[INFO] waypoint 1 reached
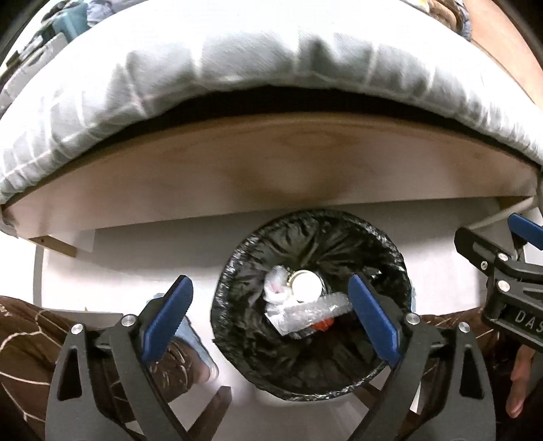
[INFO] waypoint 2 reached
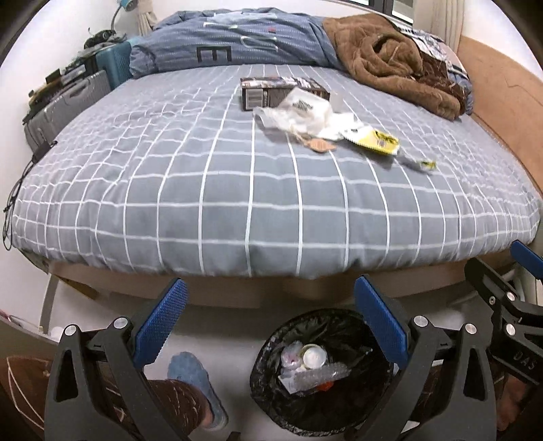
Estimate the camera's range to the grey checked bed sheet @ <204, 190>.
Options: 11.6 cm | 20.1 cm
20.1 cm
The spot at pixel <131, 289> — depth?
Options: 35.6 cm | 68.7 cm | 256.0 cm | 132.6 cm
35.6 cm
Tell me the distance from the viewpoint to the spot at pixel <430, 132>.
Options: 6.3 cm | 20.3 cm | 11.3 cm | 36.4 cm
36.4 cm
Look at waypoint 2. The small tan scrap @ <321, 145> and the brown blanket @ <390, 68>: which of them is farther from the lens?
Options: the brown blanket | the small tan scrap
the brown blanket
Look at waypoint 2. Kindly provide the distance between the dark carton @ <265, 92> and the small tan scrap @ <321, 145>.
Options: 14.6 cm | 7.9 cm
14.6 cm
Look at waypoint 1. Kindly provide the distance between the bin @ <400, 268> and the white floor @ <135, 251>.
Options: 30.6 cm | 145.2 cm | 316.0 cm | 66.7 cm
66.7 cm
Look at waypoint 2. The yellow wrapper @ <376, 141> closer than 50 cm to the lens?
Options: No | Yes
Yes
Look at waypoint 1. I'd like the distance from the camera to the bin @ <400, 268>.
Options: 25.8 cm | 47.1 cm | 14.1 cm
25.8 cm
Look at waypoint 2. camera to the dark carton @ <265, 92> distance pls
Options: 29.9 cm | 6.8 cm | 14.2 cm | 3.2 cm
29.9 cm
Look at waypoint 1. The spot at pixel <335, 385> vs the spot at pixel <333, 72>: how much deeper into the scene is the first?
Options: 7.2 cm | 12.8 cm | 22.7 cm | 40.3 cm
12.8 cm
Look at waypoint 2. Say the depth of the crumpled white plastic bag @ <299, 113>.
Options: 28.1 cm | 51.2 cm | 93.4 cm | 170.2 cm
28.1 cm
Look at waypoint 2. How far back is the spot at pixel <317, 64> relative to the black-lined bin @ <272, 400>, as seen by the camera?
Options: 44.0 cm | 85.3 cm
44.0 cm
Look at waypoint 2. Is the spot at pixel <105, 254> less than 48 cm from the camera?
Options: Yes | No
Yes
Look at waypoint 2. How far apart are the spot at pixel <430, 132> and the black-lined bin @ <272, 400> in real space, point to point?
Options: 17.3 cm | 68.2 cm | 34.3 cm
68.2 cm
